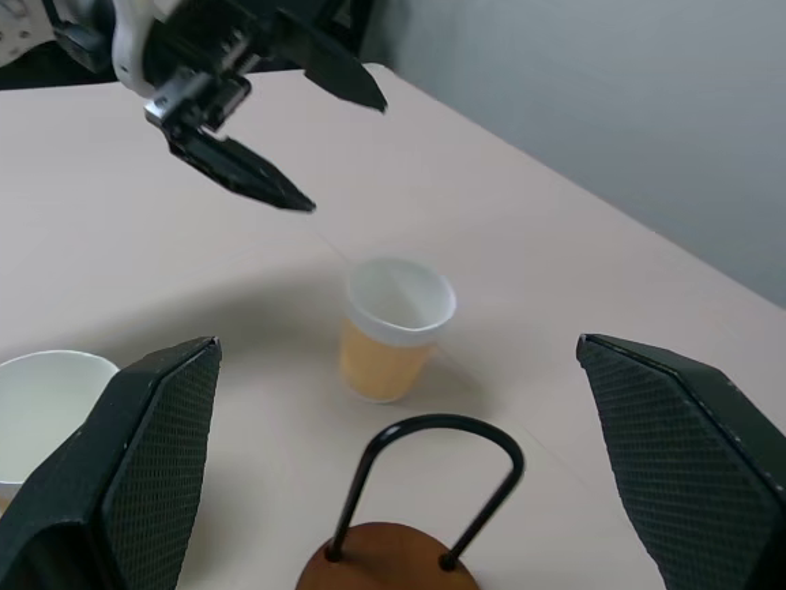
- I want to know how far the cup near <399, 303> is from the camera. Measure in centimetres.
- 37.4 cm
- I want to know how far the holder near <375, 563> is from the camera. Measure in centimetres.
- 28.4 cm
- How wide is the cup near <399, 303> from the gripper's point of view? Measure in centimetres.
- 6.3 cm
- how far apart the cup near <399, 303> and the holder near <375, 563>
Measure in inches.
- 6.5 in
